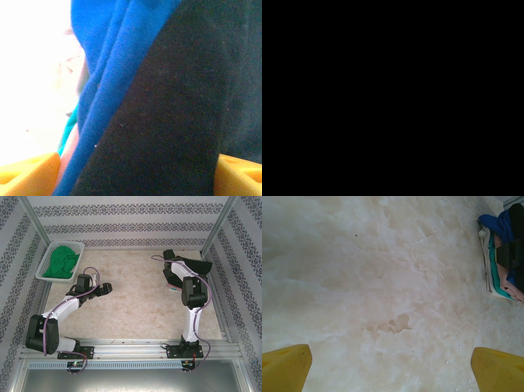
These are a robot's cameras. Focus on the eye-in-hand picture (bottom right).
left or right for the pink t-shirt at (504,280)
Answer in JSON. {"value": "right"}
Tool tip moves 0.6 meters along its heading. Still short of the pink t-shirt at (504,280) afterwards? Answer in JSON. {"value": false}
